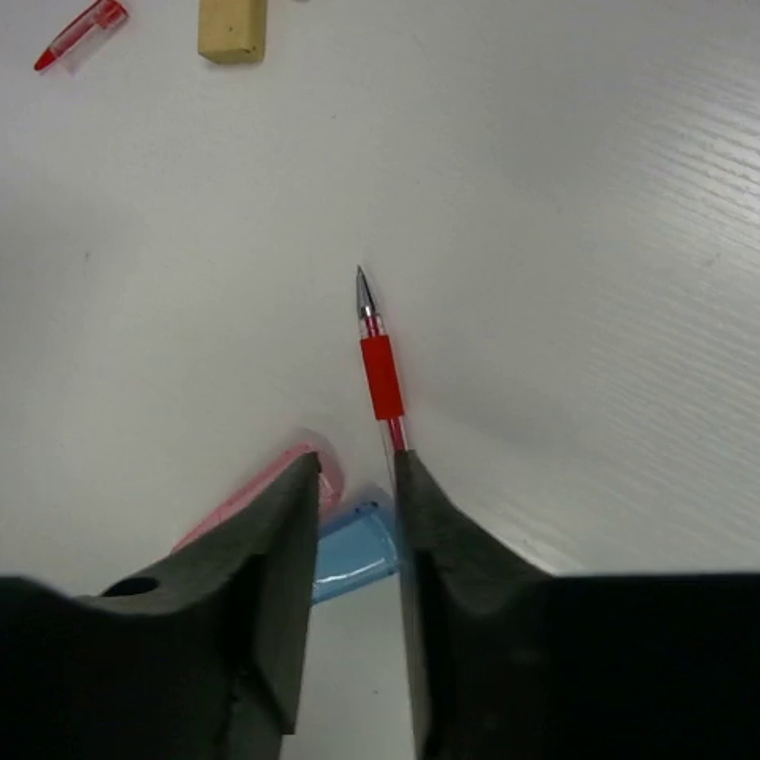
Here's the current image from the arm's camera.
Operator: The distance from the gripper fingertips to the thin red pen at (x=377, y=349) is what?
Robot: 0.075 metres
